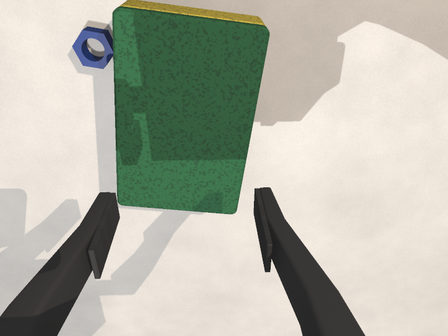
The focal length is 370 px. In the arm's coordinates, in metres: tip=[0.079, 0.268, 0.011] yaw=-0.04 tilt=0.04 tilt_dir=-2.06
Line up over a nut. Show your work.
Nut: at (85, 52)
Where the gripper would land: (189, 166)
Offset right in the image ≈ -0.047 m
Offset up in the image ≈ 0.049 m
Image right, in the arm's axes = (cos(yaw), sin(yaw)) = (cos(-0.04), sin(-0.04)) = (0.999, -0.040)
Image up, in the arm's axes = (-sin(yaw), cos(yaw)) = (0.040, 0.999)
Move = offset right × image right + offset up × image up = -0.047 × (0.999, -0.040) + 0.049 × (0.040, 0.999) = (-0.045, 0.051) m
Target = tip + move = (0.079, 0.268) + (-0.045, 0.051) = (0.034, 0.319) m
Distance to move = √((-0.045)² + 0.051²) = 0.068 m
Lined up to begin with (within 0.02 m)? 0.068 ≥ 0.02, so no
